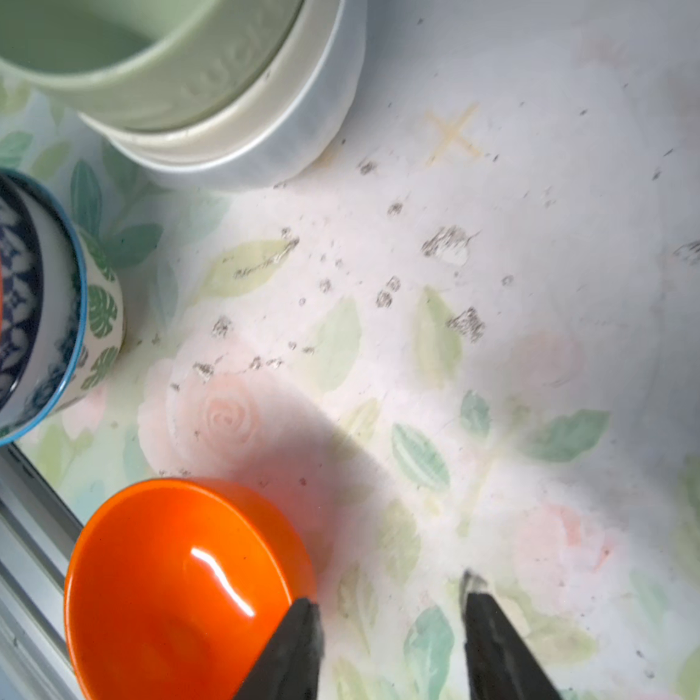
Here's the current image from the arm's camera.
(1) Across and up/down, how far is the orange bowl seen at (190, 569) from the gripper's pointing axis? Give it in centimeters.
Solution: The alignment correction needed for the orange bowl seen at (190, 569) in the gripper's frame is 9.9 cm to the left and 9.2 cm down.
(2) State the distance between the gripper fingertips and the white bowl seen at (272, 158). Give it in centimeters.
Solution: From the fingertips, the distance to the white bowl seen at (272, 158) comes to 14.3 cm.
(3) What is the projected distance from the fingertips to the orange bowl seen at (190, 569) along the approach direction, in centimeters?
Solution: The axial distance from the jaws to the orange bowl seen at (190, 569) is 8.7 cm.
